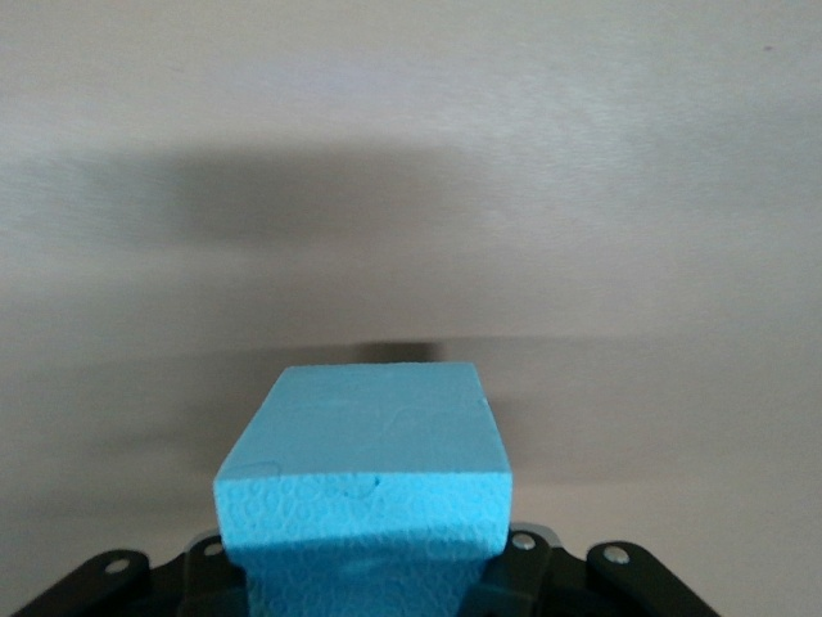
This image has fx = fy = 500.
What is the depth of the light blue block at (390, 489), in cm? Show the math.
Actual size ≈ 5.8 cm
Edge pixels: (215, 489), (510, 489)
Size in pixels = 510 - 215 = 295 px
Distance from the camera = focal length × actual size / size in pixels = 500 × 5.8 / 295 = 9.8 cm
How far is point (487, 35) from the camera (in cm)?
15.5
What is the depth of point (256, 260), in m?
0.173
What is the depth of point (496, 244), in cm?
17.2
